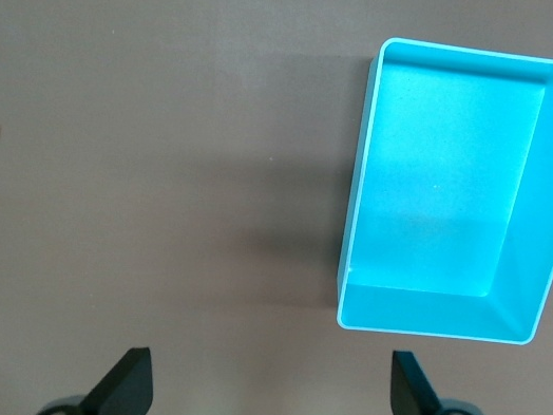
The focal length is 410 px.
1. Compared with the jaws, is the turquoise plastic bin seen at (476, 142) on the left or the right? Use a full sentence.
To reach the turquoise plastic bin seen at (476, 142), the hand has to go right.
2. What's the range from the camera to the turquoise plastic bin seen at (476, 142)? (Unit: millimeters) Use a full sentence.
From the lens, the turquoise plastic bin seen at (476, 142) is about 518 mm away.
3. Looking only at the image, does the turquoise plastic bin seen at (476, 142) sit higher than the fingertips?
Yes.
